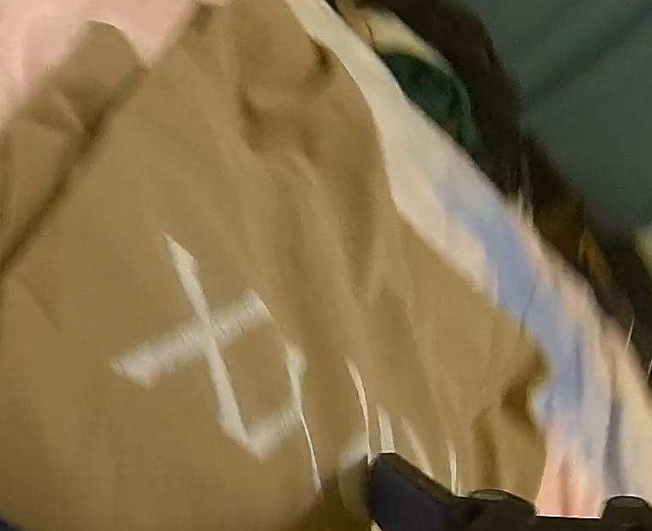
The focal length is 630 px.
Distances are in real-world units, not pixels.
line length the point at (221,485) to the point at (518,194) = 134.8 centimeters
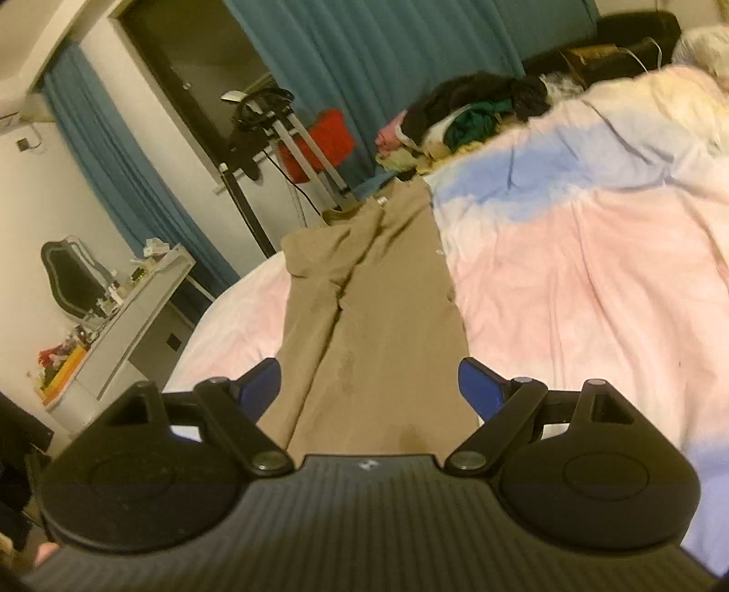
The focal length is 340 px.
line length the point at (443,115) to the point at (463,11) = 69.1 centimeters
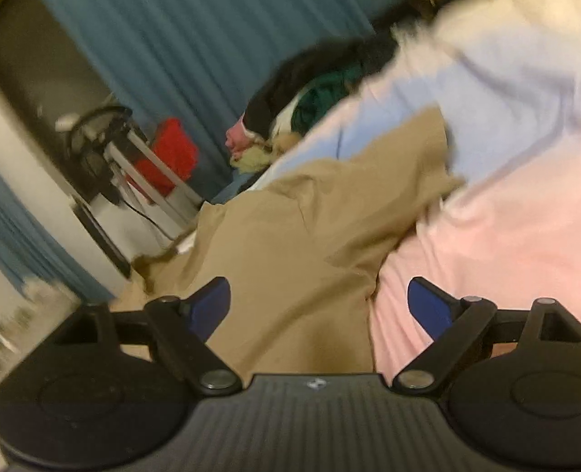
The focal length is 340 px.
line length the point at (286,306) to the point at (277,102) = 93.6 centimeters
